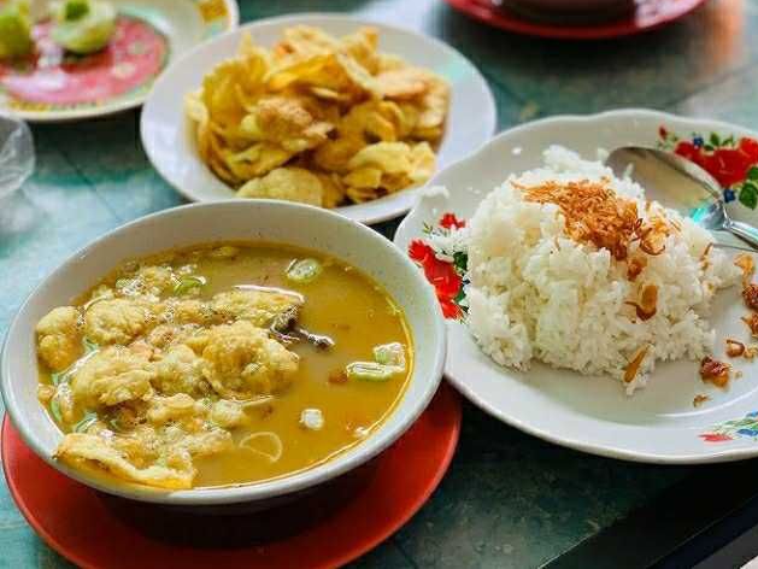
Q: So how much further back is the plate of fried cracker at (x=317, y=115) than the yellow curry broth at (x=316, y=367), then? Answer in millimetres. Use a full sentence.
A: From the viewpoint, the plate of fried cracker at (x=317, y=115) is farther than the yellow curry broth at (x=316, y=367) by approximately 148 millimeters.
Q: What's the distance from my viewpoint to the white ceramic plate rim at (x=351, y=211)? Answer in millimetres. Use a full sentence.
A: Relative to the camera, the white ceramic plate rim at (x=351, y=211) sits at a depth of 790 millimeters.
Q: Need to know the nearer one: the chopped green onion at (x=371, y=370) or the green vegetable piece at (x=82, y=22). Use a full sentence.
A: Weighing the chopped green onion at (x=371, y=370) against the green vegetable piece at (x=82, y=22) for camera distance, the nearer is the chopped green onion.
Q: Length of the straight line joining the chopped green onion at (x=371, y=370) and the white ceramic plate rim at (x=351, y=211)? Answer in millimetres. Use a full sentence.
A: Taking depth into account, the chopped green onion at (x=371, y=370) and the white ceramic plate rim at (x=351, y=211) are 139 millimeters apart.
